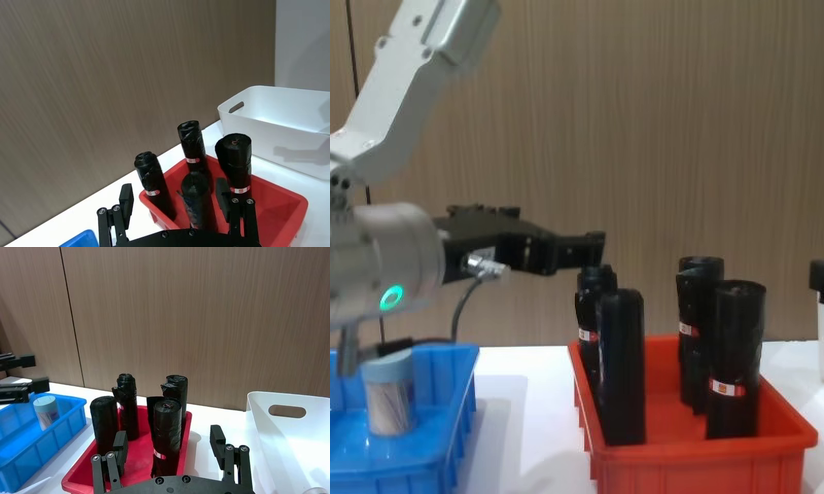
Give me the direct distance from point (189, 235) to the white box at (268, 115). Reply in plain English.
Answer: Around 0.605m.
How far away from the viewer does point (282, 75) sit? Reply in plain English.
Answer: Depth: 0.831m.
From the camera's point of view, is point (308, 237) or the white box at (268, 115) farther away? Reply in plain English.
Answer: The white box at (268, 115).
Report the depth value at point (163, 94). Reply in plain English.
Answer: Point (163, 94) sits about 0.582m away.
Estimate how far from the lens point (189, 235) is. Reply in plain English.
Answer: It's 0.138m away.
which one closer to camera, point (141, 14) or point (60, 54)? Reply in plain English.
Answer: It's point (60, 54).
